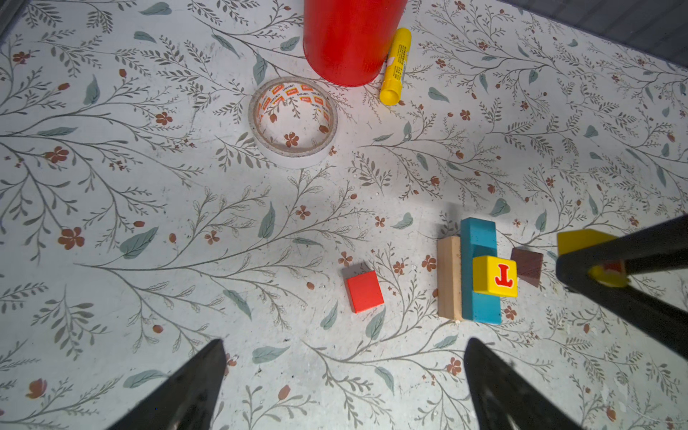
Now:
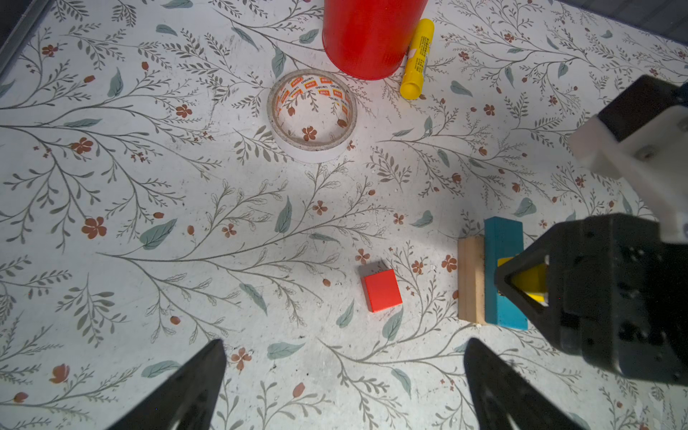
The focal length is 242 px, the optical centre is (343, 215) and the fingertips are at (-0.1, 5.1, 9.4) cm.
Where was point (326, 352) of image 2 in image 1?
[311, 354]
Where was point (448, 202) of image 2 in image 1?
[427, 204]
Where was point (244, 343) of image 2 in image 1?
[229, 348]
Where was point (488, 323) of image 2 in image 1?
[465, 319]
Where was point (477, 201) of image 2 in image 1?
[455, 202]
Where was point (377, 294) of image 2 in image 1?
[360, 296]
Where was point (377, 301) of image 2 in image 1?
[360, 302]
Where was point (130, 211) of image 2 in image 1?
[110, 221]
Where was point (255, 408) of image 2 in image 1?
[241, 413]
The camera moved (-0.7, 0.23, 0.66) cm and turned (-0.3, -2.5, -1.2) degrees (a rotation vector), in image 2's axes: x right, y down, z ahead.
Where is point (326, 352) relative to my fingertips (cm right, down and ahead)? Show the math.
Same point in image 1: (311, 354)
Lens distortion: small
Without the rotation = (311, 354) rotated by (0.3, 2.5, 1.2) degrees = (319, 351)
Disparity in x = 319 - 326 = -7 px, too small to triangulate
Depth by eye ≈ 21.4 cm
Right of the camera ≈ -1.5 cm
Down from the camera ≈ 11.4 cm
From the fingertips = (right, down, depth) - fingertips = (-1.5, 11.4, 21.4) - (-0.1, 5.1, 9.4) = (-1.4, 6.3, 12.0) cm
Between the fingers? no
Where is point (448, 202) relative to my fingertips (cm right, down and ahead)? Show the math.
Same point in image 1: (427, 204)
Lens distortion: small
Without the rotation = (427, 204) rotated by (0.3, 2.5, 1.2) degrees = (439, 204)
Disparity in x = 439 - 448 = -9 px, too small to triangulate
Depth by eye ≈ 27.1 cm
Right of the camera ≈ 11.7 cm
Down from the camera ≈ -1.3 cm
From the fingertips = (right, down, depth) - fingertips = (11.7, -1.3, 27.1) - (-0.1, 5.1, 9.4) = (11.8, -6.4, 17.7) cm
Between the fingers? no
